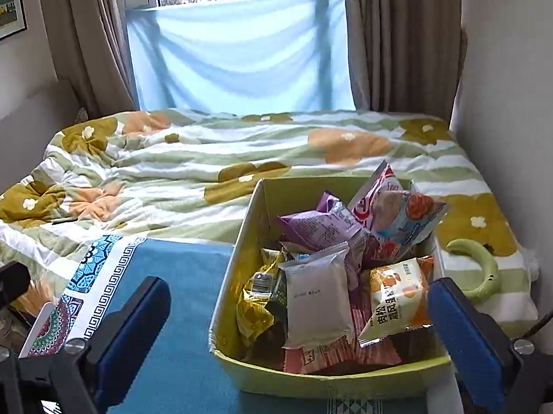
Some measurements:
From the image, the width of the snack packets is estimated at 6.4 centimeters.
